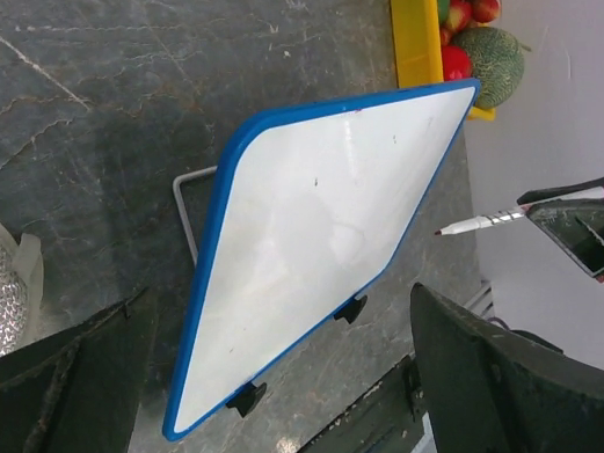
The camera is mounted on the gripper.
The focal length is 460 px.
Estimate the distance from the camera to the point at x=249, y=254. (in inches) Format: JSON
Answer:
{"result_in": 8}
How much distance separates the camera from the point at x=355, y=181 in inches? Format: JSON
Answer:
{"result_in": 11}
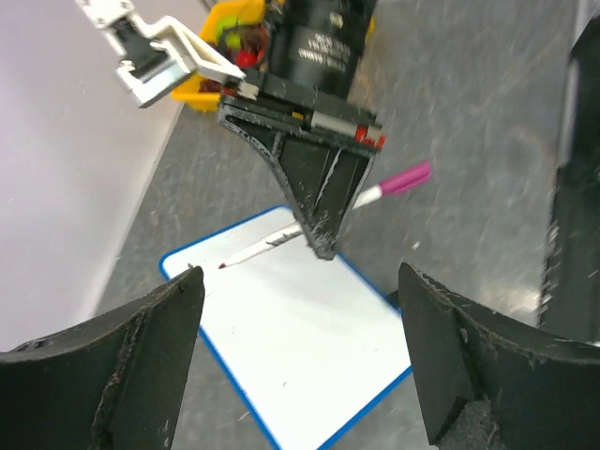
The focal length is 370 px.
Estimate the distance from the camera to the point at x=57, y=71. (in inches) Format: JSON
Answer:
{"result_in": 24}
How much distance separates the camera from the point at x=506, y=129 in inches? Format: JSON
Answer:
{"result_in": 20}
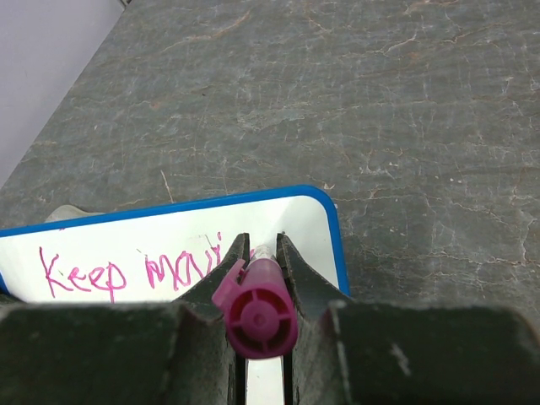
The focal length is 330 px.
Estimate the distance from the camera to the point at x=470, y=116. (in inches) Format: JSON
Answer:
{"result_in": 13}
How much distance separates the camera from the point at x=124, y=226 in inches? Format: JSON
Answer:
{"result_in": 10}
